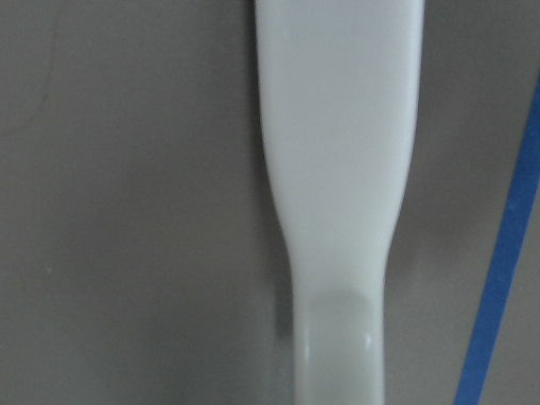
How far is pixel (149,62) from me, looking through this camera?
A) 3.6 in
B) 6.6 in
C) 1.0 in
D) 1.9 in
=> B)
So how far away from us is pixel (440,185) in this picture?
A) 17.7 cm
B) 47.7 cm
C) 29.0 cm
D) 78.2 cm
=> A)
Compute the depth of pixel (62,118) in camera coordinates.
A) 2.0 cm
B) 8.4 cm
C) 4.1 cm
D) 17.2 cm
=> D)
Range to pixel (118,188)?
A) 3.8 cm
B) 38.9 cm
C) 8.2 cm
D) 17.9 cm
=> D)
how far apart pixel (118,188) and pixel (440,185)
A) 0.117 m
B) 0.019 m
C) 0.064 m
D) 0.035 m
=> A)
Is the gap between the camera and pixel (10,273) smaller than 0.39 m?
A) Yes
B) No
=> A)
